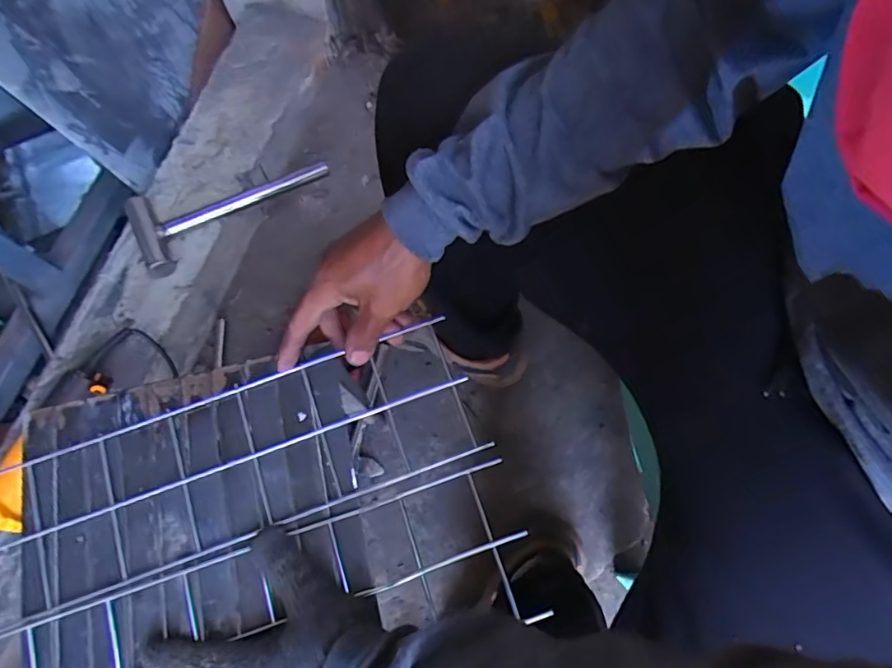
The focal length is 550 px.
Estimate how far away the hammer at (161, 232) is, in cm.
80.8
